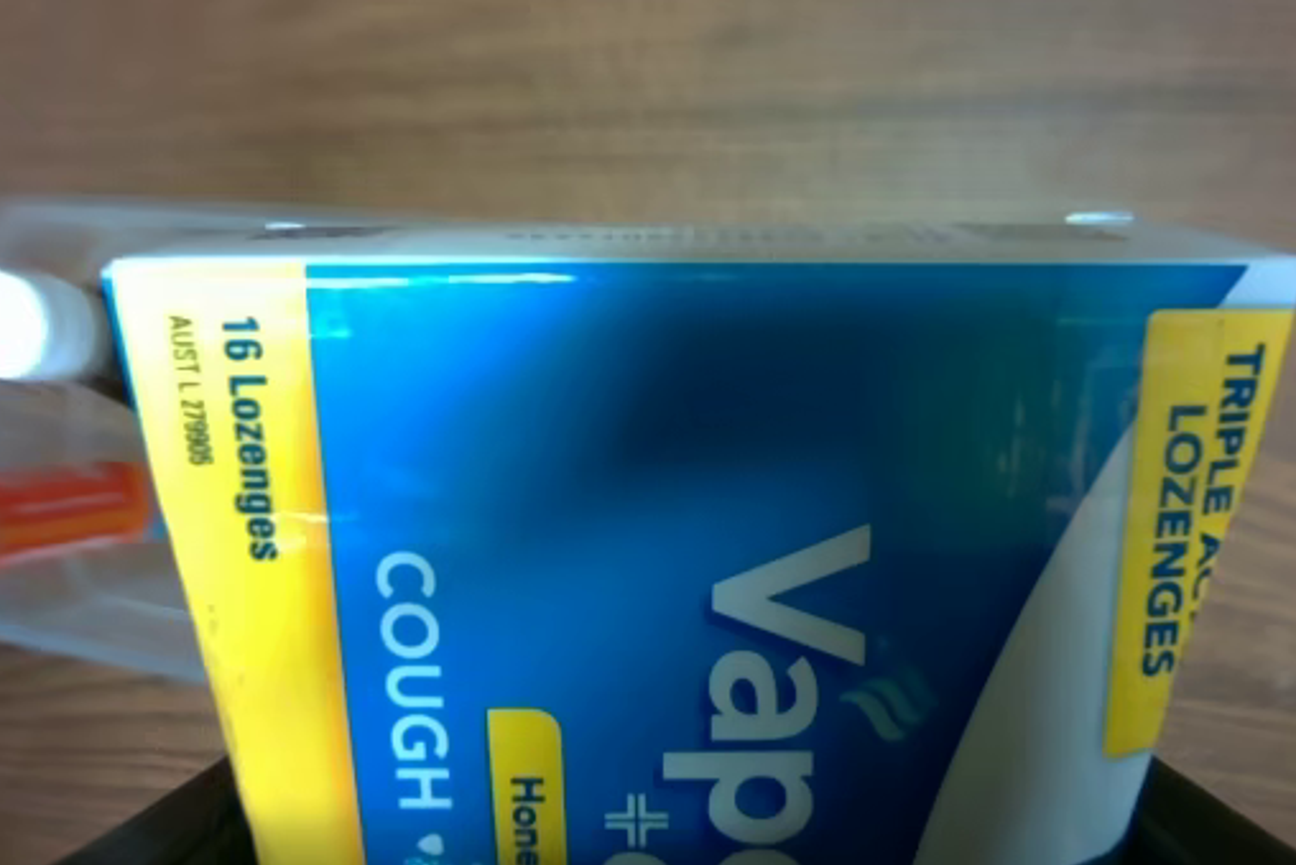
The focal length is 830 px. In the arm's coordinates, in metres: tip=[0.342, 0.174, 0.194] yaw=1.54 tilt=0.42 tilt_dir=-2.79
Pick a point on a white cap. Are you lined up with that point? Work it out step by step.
White cap: pixel (21, 320)
Where the gripper would land: (684, 731)
Gap right in the image ≈ -0.198 m
Gap up in the image ≈ 0.059 m
Image right, in the arm's axes = (cos(yaw), sin(yaw)) = (cos(1.54), sin(1.54)) = (0.031, 1.000)
Image up, in the arm's axes = (-sin(yaw), cos(yaw)) = (-1.000, 0.031)
Move = gap right × image right + gap up × image up = -0.198 × (0.031, 1.000) + 0.059 × (-1.000, 0.031) = (-0.065, -0.196) m
Goal = tip + move = (0.342, 0.174) + (-0.065, -0.196) = (0.277, -0.022) m
Length of the move = √((-0.065)² + (-0.196)²) = 0.206 m
Lined up (within 0.02 m)? 0.206 ≥ 0.02, so no
